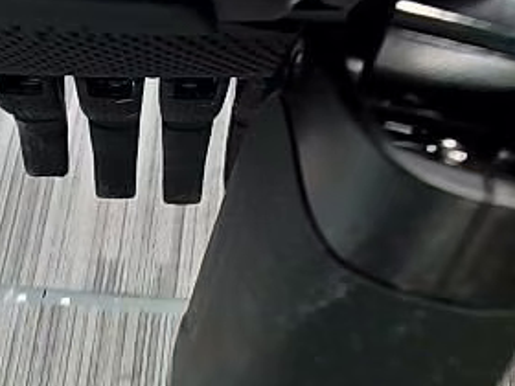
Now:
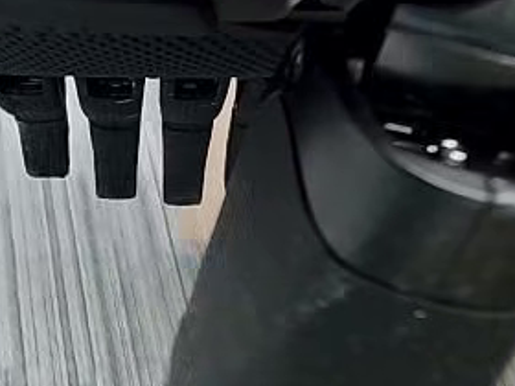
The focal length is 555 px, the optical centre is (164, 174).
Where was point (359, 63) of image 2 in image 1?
on the gripper
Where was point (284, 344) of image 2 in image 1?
on the gripper
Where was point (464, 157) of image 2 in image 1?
on the gripper
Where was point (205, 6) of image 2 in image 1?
on the gripper
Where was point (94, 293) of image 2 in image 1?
hidden
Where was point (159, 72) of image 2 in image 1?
on the gripper
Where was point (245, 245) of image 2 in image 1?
on the gripper
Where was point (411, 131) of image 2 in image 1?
on the gripper
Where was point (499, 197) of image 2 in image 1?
on the gripper
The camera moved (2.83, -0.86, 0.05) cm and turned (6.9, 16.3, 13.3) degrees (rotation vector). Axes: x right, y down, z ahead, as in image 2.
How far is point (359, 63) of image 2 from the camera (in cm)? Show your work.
Match in image 1: it moves with the camera, so can't triangulate
Depth by eye ≈ 6.3 cm
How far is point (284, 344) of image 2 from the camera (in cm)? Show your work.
Match in image 1: it moves with the camera, so can't triangulate
Depth by eye ≈ 6.1 cm
